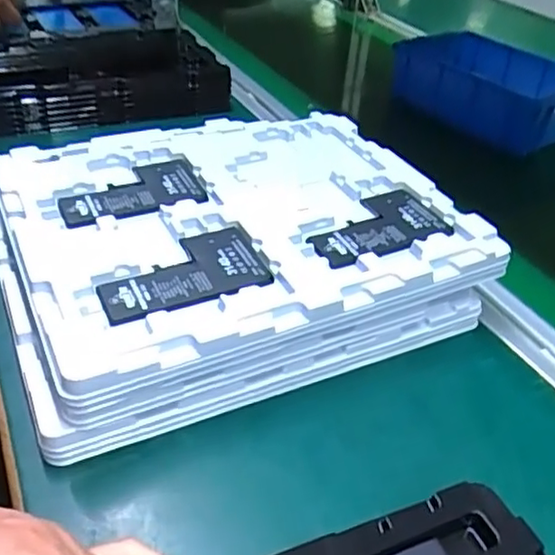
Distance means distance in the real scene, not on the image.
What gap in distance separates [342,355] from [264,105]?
0.435 meters

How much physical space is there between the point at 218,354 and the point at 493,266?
0.188 metres

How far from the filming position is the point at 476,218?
16.10 inches

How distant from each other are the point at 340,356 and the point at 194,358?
9.7 centimetres

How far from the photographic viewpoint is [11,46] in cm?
59.0

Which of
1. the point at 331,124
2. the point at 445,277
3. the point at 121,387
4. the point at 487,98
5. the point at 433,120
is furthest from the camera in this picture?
the point at 433,120

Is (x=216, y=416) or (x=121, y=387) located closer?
(x=121, y=387)

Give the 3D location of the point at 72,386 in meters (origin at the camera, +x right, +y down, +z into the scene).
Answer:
(-0.095, 0.050, 0.286)

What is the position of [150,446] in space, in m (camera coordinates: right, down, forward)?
(-0.068, 0.091, 0.331)

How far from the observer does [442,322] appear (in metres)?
0.398

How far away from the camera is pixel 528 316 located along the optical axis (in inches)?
15.87

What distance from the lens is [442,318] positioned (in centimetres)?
39.6

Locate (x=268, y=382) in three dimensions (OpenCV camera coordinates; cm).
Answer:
(-0.5, 5.9, 35.0)

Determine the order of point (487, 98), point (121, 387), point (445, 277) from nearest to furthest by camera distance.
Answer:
point (121, 387) → point (445, 277) → point (487, 98)

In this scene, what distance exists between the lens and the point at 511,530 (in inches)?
11.28

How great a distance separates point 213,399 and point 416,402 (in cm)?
11.9

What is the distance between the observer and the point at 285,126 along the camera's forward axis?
515 mm

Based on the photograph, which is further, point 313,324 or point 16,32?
point 16,32

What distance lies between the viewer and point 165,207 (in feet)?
1.323

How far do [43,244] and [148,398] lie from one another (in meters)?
0.136

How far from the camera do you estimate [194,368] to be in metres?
0.316

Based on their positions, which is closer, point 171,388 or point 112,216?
point 171,388

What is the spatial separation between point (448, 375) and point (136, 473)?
19.2 cm
